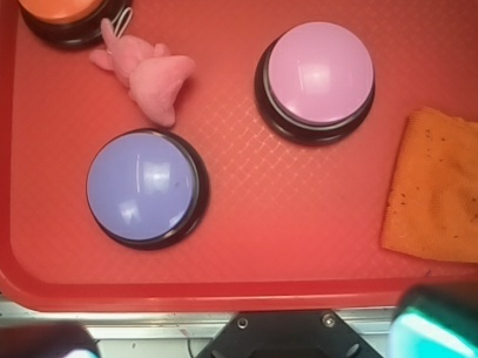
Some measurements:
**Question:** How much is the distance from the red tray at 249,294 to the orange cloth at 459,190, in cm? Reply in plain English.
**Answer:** I get 17 cm.

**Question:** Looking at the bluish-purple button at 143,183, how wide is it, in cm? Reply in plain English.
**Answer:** Best guess: 8 cm.

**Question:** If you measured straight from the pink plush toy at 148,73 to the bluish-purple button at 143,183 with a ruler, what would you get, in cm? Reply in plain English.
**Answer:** Best guess: 7 cm.

